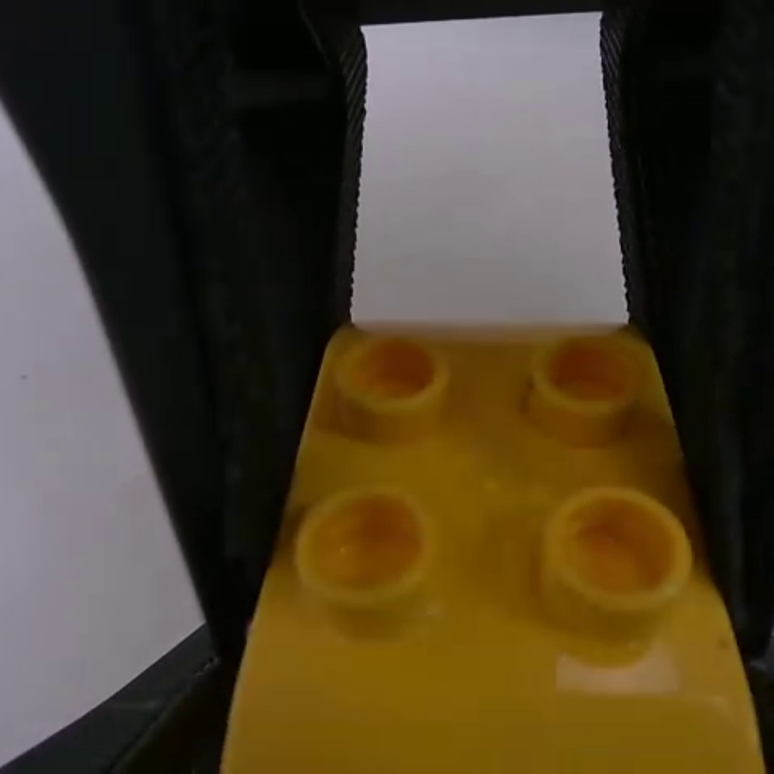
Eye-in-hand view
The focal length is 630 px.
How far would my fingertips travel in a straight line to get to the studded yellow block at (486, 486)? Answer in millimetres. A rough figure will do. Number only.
52
